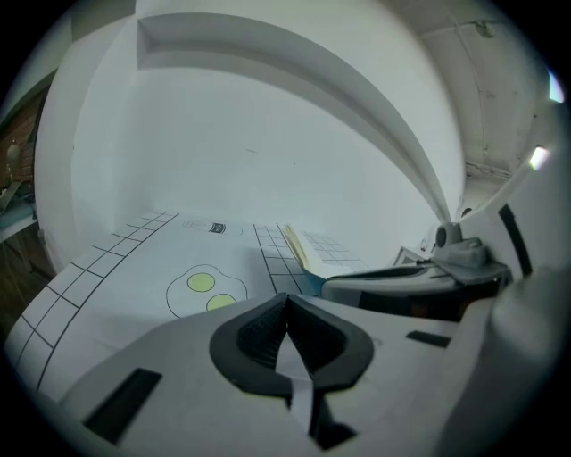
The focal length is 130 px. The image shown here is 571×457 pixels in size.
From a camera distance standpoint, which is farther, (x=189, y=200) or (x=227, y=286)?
(x=189, y=200)

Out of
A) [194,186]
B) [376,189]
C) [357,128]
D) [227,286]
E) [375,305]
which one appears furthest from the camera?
[376,189]

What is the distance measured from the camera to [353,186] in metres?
0.659

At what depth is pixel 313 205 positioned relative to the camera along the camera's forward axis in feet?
2.038

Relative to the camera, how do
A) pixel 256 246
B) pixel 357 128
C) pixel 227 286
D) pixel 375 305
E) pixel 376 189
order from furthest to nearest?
pixel 376 189 > pixel 357 128 > pixel 256 246 > pixel 227 286 > pixel 375 305

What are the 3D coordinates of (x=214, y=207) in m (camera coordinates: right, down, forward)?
(-0.273, -0.079, 0.480)

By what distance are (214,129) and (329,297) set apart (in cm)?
57.0

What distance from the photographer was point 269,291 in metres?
0.226

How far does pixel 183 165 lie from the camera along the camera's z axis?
386mm

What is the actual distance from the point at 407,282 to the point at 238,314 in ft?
0.347

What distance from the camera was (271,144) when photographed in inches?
18.32

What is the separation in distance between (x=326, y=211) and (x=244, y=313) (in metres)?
0.645

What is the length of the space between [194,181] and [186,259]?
325 mm

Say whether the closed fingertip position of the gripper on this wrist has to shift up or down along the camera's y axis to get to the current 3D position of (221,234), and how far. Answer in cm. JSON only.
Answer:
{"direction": "up", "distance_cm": 3.5}

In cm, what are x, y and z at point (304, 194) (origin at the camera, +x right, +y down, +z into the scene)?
(8.5, -15.2, 58.6)

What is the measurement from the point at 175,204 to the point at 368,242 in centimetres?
113.5

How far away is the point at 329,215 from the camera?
674mm

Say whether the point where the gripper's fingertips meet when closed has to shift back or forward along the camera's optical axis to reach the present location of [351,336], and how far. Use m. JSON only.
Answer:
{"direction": "back", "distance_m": 0.065}

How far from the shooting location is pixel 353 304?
89 mm

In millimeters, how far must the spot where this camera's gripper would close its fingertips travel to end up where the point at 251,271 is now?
179

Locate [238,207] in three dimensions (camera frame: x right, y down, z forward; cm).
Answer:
(-18.5, -8.1, 51.2)

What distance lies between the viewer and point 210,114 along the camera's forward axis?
0.353 m

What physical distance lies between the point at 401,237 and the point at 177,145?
171.4cm

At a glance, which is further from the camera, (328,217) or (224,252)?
(328,217)

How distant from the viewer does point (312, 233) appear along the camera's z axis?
0.664 meters

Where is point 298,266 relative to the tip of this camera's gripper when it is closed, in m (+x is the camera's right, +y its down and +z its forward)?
(0.025, 0.045, 0.226)

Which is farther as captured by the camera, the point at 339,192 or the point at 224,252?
the point at 339,192
